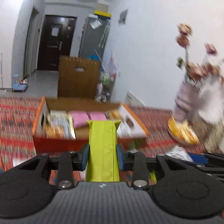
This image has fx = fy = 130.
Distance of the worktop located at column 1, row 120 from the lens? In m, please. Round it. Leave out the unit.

0.34

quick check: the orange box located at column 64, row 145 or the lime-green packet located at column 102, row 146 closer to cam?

lime-green packet

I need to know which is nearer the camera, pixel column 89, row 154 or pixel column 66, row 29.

pixel column 89, row 154

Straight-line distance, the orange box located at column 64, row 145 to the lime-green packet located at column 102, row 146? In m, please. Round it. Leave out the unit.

0.19

